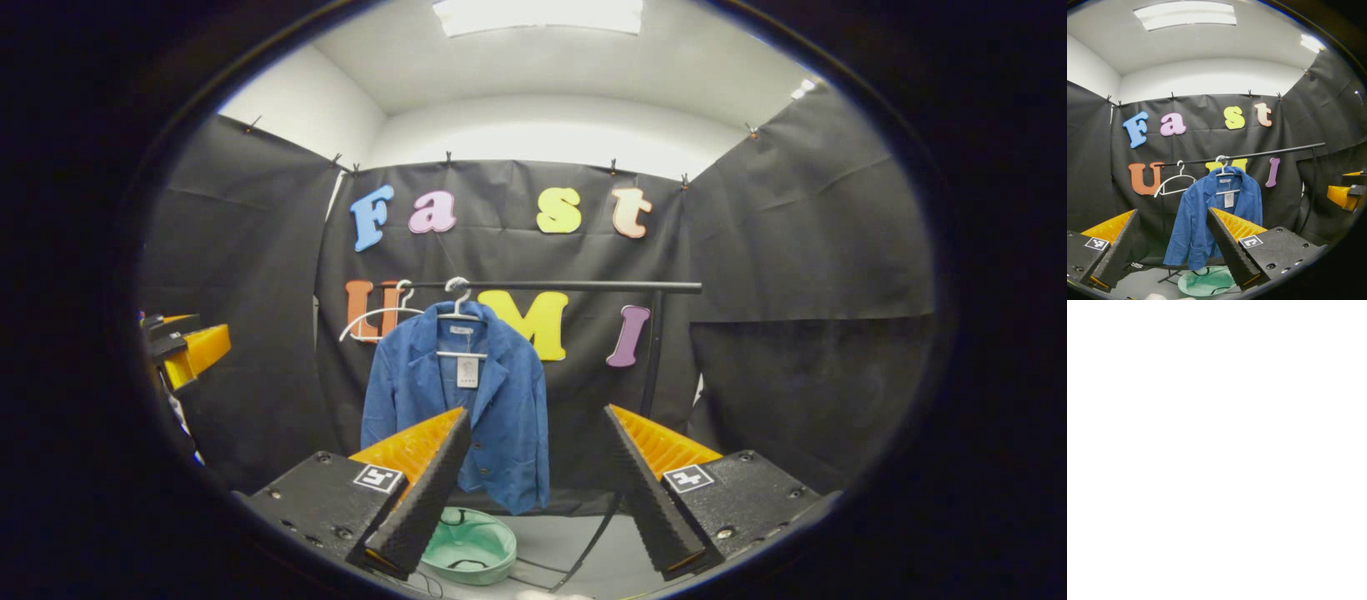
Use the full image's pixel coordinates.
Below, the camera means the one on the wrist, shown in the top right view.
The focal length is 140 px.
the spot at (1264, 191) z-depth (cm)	102
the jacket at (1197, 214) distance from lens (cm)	49
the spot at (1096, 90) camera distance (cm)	94
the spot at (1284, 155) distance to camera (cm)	108
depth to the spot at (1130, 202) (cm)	77
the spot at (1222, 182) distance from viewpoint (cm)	57
